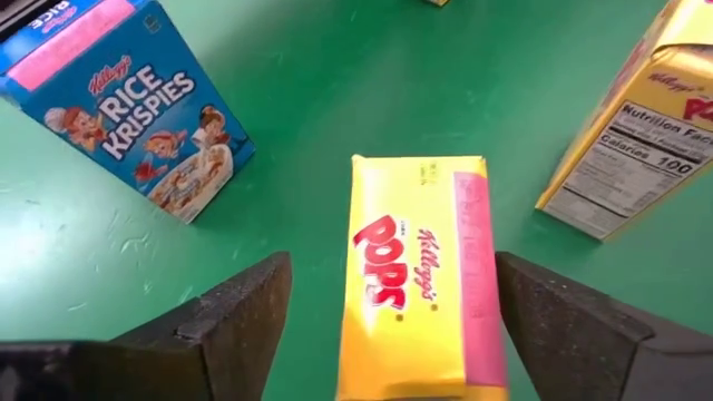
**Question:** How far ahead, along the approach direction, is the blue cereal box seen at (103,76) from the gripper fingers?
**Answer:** 0.070 metres.

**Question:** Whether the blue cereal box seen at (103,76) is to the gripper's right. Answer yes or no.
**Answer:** No.

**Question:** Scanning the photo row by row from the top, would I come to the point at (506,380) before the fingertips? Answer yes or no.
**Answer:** No.

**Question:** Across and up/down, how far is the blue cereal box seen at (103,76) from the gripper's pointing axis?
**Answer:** Left by 0.123 metres, then up by 0.055 metres.

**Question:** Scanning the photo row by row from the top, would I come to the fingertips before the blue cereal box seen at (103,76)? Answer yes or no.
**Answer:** No.

